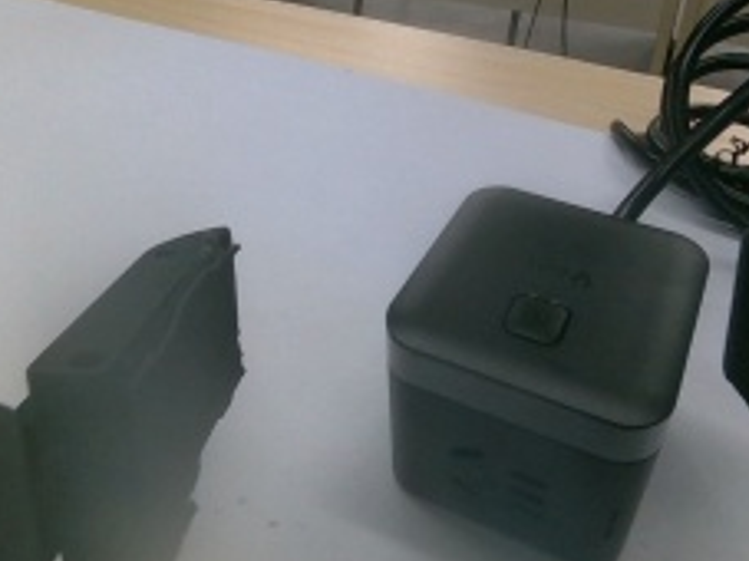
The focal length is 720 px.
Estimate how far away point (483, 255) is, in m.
0.164
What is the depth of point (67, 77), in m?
0.351
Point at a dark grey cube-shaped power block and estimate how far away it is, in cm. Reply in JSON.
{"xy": [546, 364], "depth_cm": 14.0}
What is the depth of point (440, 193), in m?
0.279
